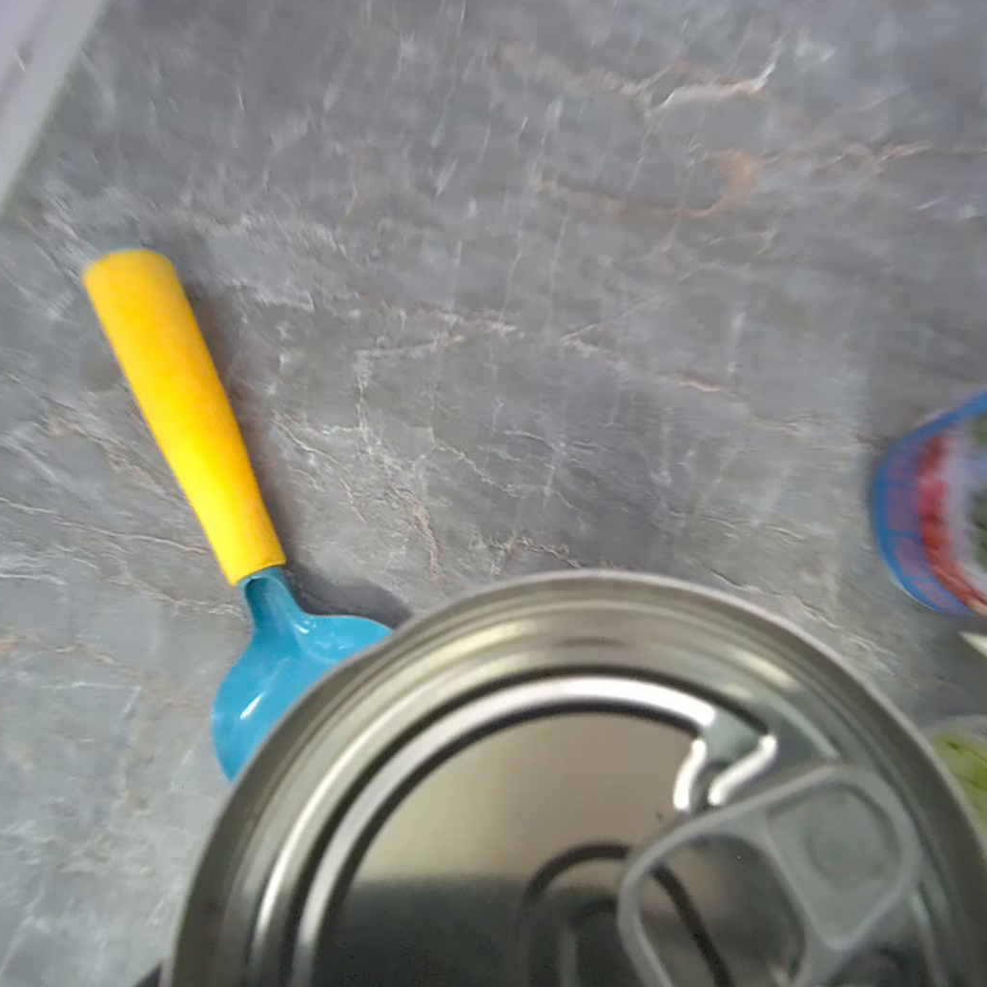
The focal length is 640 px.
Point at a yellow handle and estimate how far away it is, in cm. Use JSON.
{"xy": [132, 283], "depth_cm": 19.5}
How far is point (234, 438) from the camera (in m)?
0.203
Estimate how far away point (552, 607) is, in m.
0.068
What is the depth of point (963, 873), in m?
0.065
